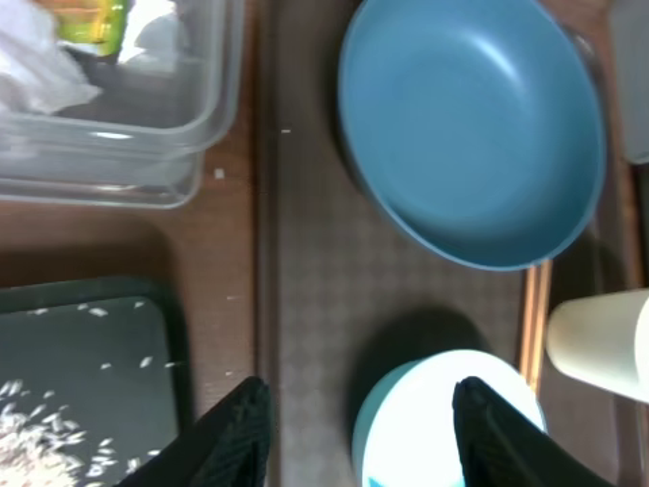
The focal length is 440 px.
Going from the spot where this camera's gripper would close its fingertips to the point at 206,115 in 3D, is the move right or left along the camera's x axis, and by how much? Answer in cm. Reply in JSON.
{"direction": "left", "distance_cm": 4.9}

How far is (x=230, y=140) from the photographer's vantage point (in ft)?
0.874

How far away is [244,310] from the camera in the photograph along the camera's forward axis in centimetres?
25.8

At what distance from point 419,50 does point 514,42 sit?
0.234 feet

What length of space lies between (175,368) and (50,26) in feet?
0.581

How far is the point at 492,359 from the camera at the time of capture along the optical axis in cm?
24.7

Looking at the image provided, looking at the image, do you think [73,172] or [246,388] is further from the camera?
[73,172]

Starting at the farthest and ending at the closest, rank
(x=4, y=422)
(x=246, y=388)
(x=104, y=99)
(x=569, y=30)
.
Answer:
(x=569, y=30) > (x=104, y=99) > (x=4, y=422) > (x=246, y=388)

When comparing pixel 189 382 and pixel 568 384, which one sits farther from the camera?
pixel 568 384

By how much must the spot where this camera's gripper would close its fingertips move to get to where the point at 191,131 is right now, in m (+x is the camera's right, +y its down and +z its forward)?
(-0.054, -0.073, 0.064)

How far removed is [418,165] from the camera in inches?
11.96

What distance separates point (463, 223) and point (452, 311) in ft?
0.207

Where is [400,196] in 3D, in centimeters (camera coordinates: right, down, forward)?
(5.2, -3.2, 29.5)

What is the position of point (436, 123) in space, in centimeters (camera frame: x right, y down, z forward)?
(8.1, -8.7, 31.3)

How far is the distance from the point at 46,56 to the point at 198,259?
119 mm

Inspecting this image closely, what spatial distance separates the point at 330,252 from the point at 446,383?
112mm

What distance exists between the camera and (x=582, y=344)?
0.915 feet

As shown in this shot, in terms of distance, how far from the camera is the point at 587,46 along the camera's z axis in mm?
376

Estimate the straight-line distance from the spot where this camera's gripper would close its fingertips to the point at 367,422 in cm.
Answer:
16.4

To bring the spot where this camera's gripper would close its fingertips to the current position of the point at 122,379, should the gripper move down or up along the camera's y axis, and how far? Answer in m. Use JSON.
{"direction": "down", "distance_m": 0.035}

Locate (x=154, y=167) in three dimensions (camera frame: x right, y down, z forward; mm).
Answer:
(-93, -42, 250)

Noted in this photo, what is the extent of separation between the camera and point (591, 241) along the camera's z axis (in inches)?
13.72

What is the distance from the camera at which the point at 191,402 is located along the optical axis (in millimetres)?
240

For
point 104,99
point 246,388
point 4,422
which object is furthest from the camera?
point 104,99

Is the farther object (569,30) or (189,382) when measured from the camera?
(569,30)

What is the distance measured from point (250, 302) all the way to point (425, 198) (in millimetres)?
137

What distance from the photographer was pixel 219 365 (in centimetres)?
25.0
